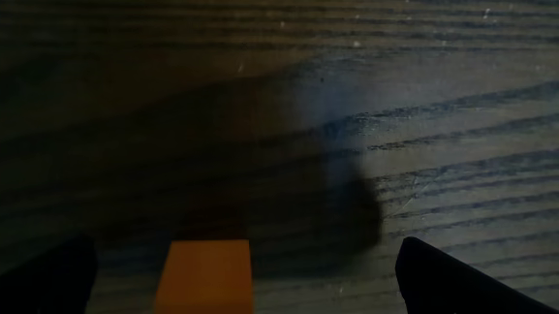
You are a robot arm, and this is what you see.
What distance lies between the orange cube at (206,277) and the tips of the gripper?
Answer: 0.014m
